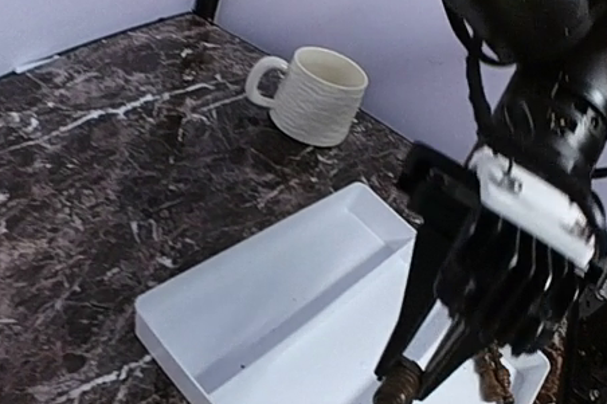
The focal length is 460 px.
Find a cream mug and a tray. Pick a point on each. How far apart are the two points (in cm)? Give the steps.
Cream mug: at (314, 104), depth ~ 49.2 cm
Tray: at (270, 332), depth ~ 35.4 cm
Gap across the image ~ 22.9 cm
Depth gap = 49.2 - 35.4 = 13.8 cm
Total distance = sqrt(gap across the image**2 + depth gap**2) = sqrt(22.9**2 + 13.8**2) = 26.7 cm
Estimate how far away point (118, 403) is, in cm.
27.7
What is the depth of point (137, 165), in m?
0.416
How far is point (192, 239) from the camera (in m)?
0.387
